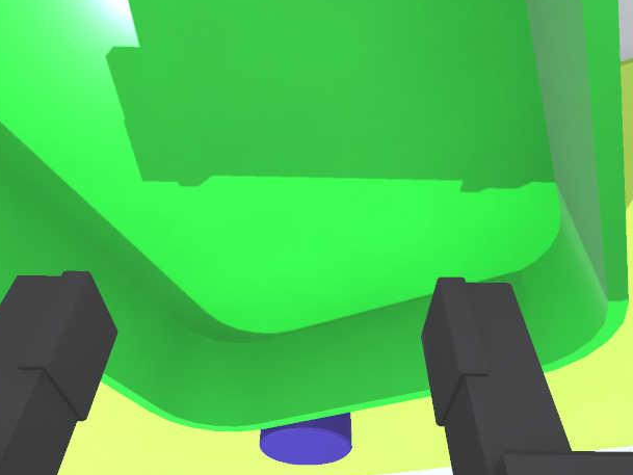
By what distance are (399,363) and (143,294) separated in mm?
89

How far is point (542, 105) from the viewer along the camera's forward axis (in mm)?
114

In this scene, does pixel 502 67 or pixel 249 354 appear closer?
pixel 502 67

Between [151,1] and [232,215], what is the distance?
60 millimetres

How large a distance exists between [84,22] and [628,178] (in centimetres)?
14.1

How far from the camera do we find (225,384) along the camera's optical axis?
17.7 cm

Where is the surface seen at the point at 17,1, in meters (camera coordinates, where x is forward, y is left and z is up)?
(0.098, 0.061, 0.048)

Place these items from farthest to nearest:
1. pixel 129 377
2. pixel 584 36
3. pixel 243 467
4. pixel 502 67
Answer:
pixel 243 467 > pixel 129 377 > pixel 502 67 > pixel 584 36

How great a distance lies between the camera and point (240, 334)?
18.5 centimetres

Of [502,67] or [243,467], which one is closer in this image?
[502,67]

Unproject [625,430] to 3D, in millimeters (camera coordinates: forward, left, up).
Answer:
(250, -160, -100)

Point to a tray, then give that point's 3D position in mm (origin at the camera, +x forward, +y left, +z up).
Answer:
(305, 179), at (130, 3, 16)

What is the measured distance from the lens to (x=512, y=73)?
108 millimetres

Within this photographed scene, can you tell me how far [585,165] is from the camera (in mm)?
92

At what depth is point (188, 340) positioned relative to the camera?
18.0 cm

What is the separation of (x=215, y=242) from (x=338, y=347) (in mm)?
58

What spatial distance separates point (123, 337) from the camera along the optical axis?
0.497 ft

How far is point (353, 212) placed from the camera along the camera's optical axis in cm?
13.9
